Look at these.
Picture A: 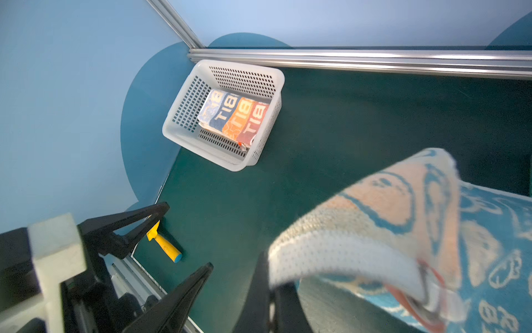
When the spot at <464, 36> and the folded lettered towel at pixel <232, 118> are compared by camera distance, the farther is the folded lettered towel at pixel <232, 118>.
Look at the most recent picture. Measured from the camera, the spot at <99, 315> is 150 mm away.
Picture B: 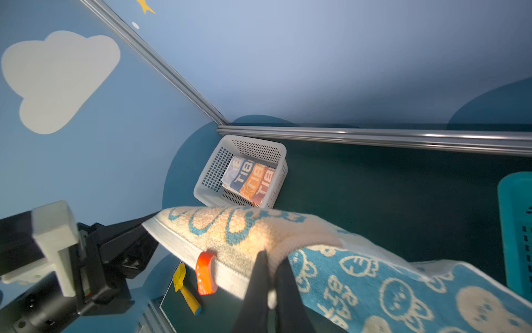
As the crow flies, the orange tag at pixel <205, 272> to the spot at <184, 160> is 753 mm.
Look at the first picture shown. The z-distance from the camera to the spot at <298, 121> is 522 mm.
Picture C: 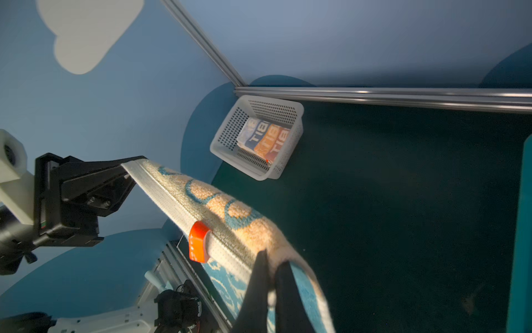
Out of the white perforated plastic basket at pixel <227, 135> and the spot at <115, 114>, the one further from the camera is the white perforated plastic basket at pixel <227, 135>.
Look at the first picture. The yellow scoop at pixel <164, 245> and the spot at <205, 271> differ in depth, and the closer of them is the spot at <205, 271>.
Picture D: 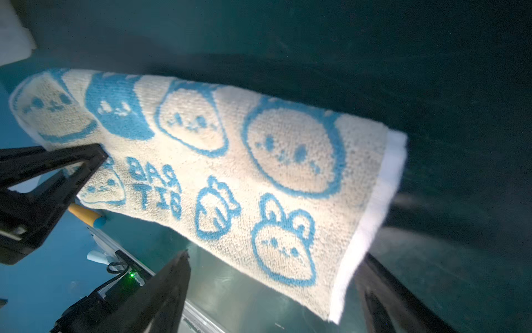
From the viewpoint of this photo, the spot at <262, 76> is 96 mm away.
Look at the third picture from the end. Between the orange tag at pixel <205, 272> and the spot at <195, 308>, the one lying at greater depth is the spot at <195, 308>.
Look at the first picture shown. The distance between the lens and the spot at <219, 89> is 675 mm.
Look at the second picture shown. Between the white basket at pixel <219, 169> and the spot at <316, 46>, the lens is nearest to the spot at <316, 46>.
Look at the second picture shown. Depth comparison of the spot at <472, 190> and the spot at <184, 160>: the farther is the spot at <184, 160>.
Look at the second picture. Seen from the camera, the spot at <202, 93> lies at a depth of 751 mm.
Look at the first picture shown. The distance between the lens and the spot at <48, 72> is 438 mm.
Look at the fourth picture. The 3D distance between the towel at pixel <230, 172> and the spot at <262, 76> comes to 55 mm.
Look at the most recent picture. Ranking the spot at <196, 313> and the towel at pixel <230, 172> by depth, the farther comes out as the spot at <196, 313>.
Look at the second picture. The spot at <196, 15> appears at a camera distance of 429 mm.
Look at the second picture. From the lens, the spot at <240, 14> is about 380 mm away.
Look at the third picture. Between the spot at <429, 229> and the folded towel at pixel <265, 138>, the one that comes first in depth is the spot at <429, 229>.
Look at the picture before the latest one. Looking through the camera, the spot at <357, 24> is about 399 mm away.
